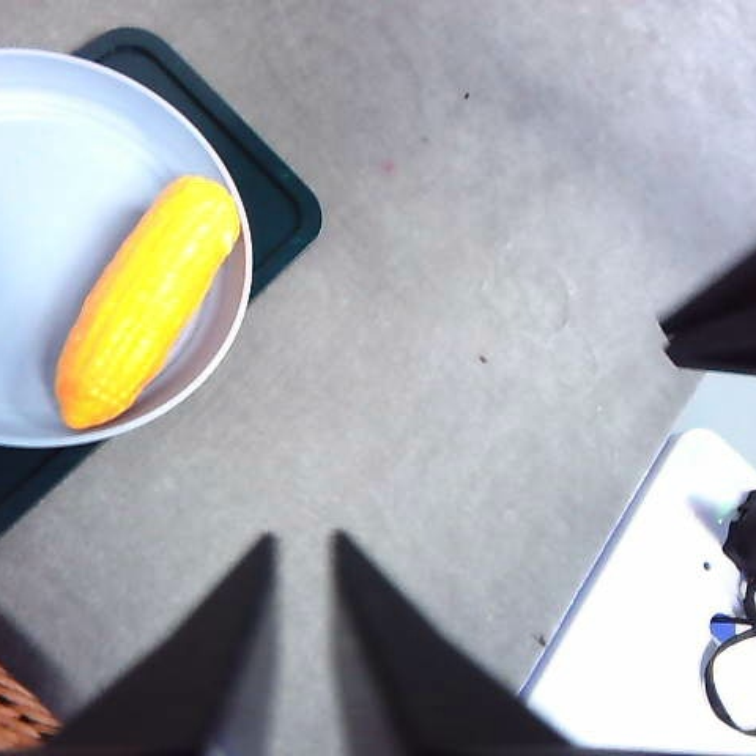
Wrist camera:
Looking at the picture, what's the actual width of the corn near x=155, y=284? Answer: 0.044 m
